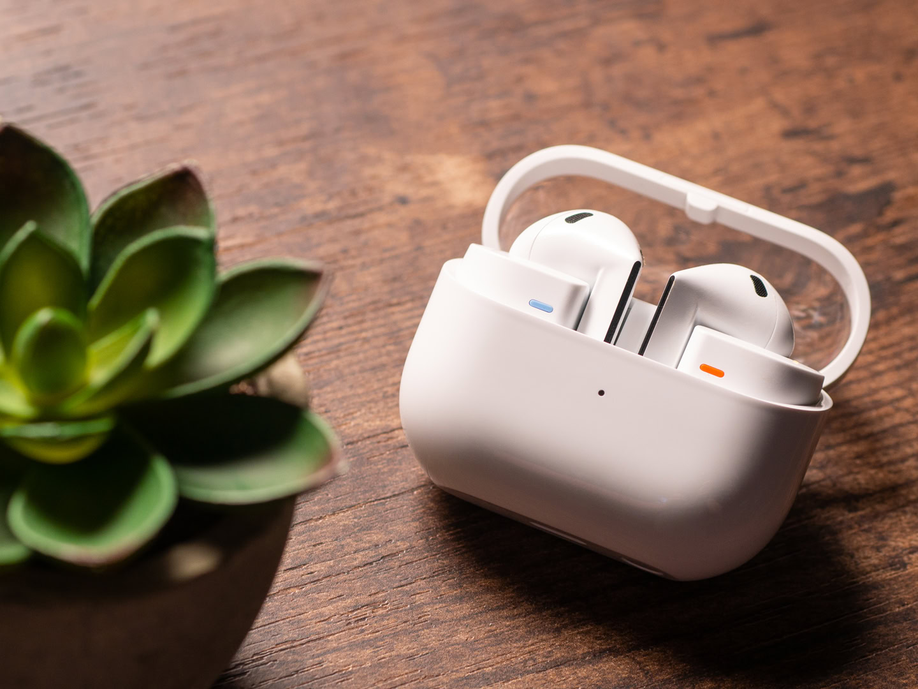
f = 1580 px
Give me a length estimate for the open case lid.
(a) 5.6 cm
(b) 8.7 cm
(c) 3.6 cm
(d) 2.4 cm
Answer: a
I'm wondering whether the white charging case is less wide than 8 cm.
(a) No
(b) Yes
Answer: b
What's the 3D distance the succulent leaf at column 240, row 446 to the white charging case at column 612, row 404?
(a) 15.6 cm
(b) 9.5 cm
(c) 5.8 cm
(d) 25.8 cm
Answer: c
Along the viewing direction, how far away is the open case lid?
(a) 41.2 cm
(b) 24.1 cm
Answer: b
